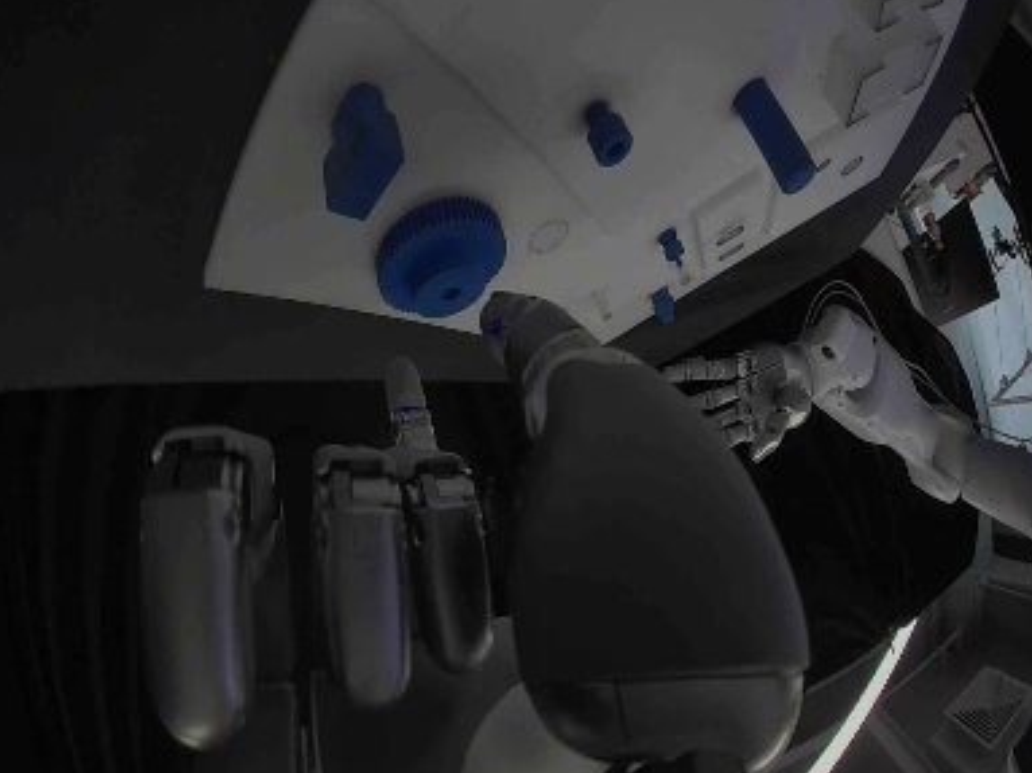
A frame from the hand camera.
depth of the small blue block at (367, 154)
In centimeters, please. 8
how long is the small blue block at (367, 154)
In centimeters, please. 3
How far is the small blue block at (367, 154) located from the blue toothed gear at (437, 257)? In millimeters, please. 67
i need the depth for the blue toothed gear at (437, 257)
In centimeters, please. 14
